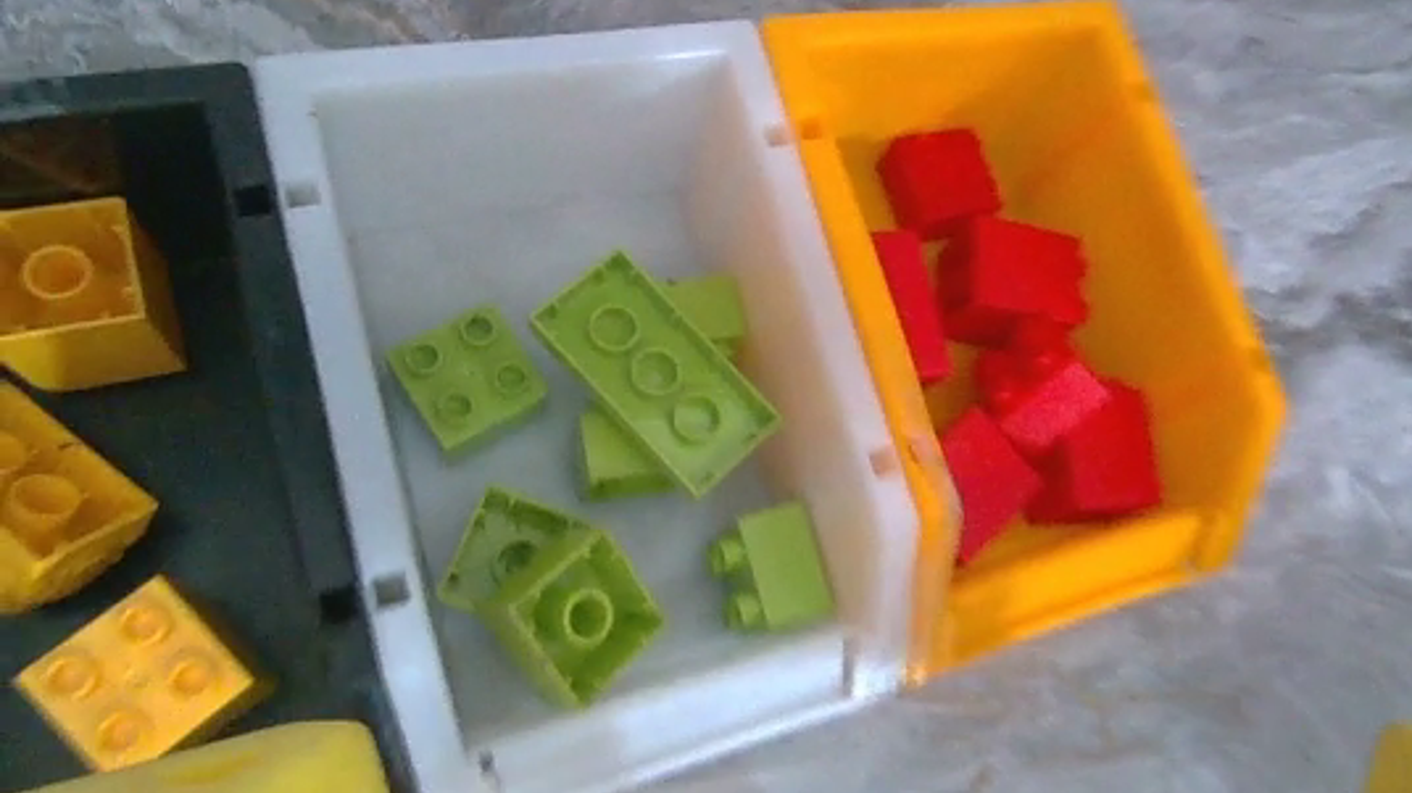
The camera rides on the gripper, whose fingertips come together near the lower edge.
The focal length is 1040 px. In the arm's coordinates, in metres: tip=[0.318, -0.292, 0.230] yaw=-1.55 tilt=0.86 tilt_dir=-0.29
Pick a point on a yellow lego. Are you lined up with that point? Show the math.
Yellow lego: pixel (143, 681)
Spot straight below the gripper: (623, 776)
Error right in the image ≈ -0.105 m
Error up in the image ≈ 0.018 m
Image right, in the arm's axes = (cos(yaw), sin(yaw)) = (cos(-1.55), sin(-1.55)) = (0.021, -1.000)
Image up, in the arm's axes = (-sin(yaw), cos(yaw)) = (1.000, 0.021)
Move = error right × image right + error up × image up = -0.105 × (0.021, -1.000) + 0.018 × (1.000, 0.021) = (0.016, 0.105) m
Goal = tip + move = (0.318, -0.292) + (0.016, 0.105) = (0.334, -0.187) m
Length of the move = √(0.016² + 0.105²) = 0.106 m
Lined up (within 0.02 m)? 0.106 ≥ 0.02, so no
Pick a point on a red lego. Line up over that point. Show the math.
Red lego: pixel (939, 183)
Spot straight below the gripper: (623, 776)
Error right in the image ≈ 0.090 m
Error up in the image ≈ 0.188 m
Image right, in the arm's axes = (cos(yaw), sin(yaw)) = (cos(-1.55), sin(-1.55)) = (0.021, -1.000)
Image up, in the arm's axes = (-sin(yaw), cos(yaw)) = (1.000, 0.021)
Move = error right × image right + error up × image up = 0.090 × (0.021, -1.000) + 0.188 × (1.000, 0.021) = (0.190, -0.086) m
Goal = tip + move = (0.318, -0.292) + (0.190, -0.086) = (0.508, -0.378) m
Length of the move = √(0.190² + (-0.086)²) = 0.209 m
Lined up before the move (within 0.02 m)? 0.209 ≥ 0.02, so no
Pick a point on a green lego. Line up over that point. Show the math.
Green lego: pixel (464, 372)
Spot straight below the gripper: (623, 776)
Error right in the image ≈ -0.050 m
Error up in the image ≈ 0.102 m
Image right, in the arm's axes = (cos(yaw), sin(yaw)) = (cos(-1.55), sin(-1.55)) = (0.021, -1.000)
Image up, in the arm's axes = (-sin(yaw), cos(yaw)) = (1.000, 0.021)
Move = error right × image right + error up × image up = -0.050 × (0.021, -1.000) + 0.102 × (1.000, 0.021) = (0.101, 0.052) m
Goal = tip + move = (0.318, -0.292) + (0.101, 0.052) = (0.419, -0.240) m
Length of the move = √(0.101² + 0.052²) = 0.114 m
Lined up before the move (within 0.02 m)? 0.114 ≥ 0.02, so no
